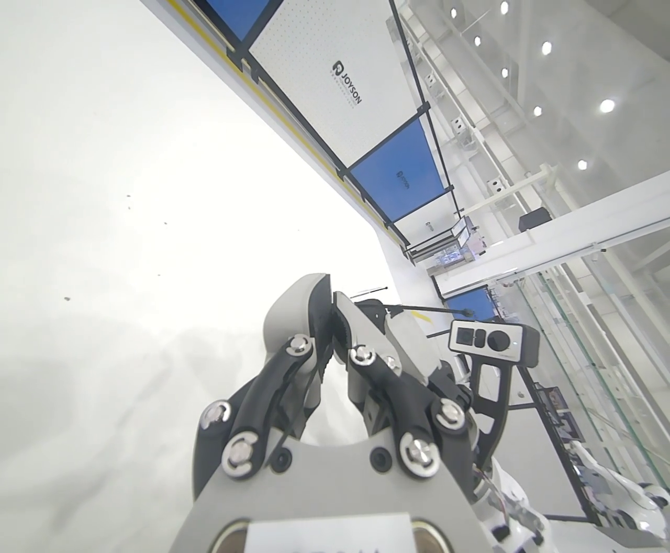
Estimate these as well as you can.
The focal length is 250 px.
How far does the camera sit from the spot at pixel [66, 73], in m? It's about 0.177m away.
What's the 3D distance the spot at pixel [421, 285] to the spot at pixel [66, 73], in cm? My estimate is 405.5cm.
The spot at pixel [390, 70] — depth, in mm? Approximately 1851mm.
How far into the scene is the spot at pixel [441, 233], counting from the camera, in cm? 356.6cm from the camera.
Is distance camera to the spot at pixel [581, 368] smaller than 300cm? No.
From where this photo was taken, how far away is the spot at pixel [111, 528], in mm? Depth: 112mm.
